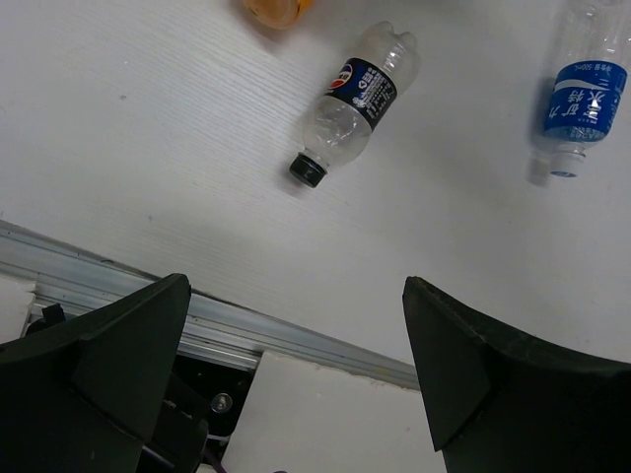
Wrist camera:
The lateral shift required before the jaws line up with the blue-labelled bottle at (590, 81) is 291 millimetres right.
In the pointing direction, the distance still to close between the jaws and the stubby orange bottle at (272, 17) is 259 millimetres.
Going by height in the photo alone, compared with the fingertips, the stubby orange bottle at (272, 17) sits higher.
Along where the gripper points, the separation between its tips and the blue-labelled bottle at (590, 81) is 294 millimetres.
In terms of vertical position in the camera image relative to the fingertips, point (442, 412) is further down.
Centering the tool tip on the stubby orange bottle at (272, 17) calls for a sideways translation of 26 millimetres left.
